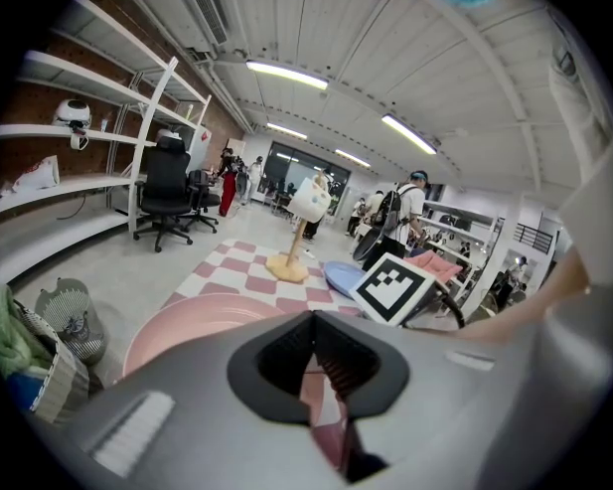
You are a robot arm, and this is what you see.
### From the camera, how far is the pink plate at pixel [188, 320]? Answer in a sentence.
The camera is 19 centimetres from the pink plate at pixel [188, 320].

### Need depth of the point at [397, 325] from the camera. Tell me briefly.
10 centimetres from the camera.

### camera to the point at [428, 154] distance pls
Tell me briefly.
Looks like 246 centimetres.

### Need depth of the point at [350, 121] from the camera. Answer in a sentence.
That's 270 centimetres.

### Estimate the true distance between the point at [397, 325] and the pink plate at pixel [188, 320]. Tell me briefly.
Close to 28 centimetres.

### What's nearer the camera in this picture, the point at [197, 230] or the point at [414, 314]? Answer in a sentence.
The point at [414, 314] is in front.

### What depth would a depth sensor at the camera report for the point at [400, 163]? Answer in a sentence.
It's about 361 centimetres away.

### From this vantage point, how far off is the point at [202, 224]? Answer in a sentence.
It's roughly 207 centimetres from the lens.

